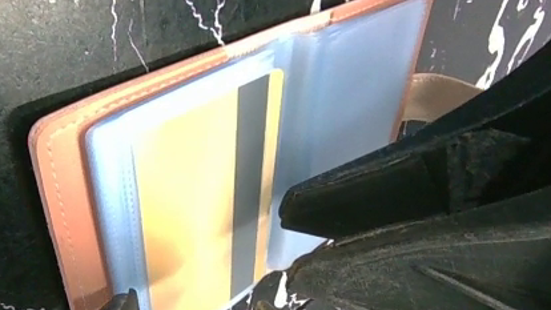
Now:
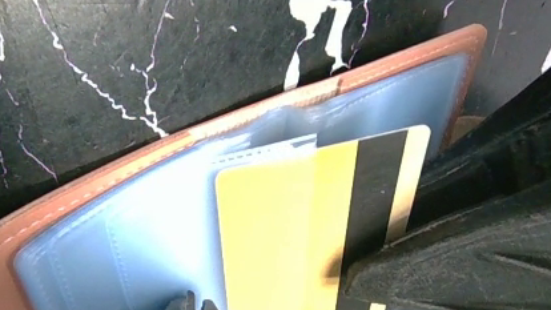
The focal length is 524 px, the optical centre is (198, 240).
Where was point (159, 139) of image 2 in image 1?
[219, 47]
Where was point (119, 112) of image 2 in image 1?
[197, 20]
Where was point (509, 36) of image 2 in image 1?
[466, 4]
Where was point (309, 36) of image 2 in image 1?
out of view
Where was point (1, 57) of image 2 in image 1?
out of view
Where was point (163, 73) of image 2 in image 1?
out of view
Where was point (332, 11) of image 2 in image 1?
out of view
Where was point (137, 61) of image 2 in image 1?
out of view
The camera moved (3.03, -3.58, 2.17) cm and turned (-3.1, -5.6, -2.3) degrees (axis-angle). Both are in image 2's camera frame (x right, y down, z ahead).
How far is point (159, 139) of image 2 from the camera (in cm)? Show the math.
Match in image 1: (219, 47)
Lens distortion: small
Without the rotation = (219, 47) rotated by (3.1, 5.6, 2.3) degrees = (280, 14)
Parallax in y = 14 − 139 = -125 px
Pixels from centre = 14 − 240 = -226 px
Depth = (focal length × move down − pixels from centre × move ahead) / parallax = (524 × (-3.58) − (-226) × 2.17) / (-125) = (-1875.92 − (-490.42)) / (-125) = -1385.5 / (-125) = 11.1 cm
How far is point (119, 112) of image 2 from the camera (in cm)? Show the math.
Match in image 1: (197, 20)
Lens distortion: small
Without the rotation = (197, 20) rotated by (3.1, 5.6, 2.3) degrees = (259, -14)
Parallax in x = 259 − 119 = 140 px
Pixels from centre = 259 − 198 = 61 px
Depth = (focal length × move right − pixels from centre × move ahead) / parallax = (524 × 3.03 − 61 × 2.17) / 140 = (1587.72 − 132.37) / 140 = 1455.35 / 140 = 10.4 cm
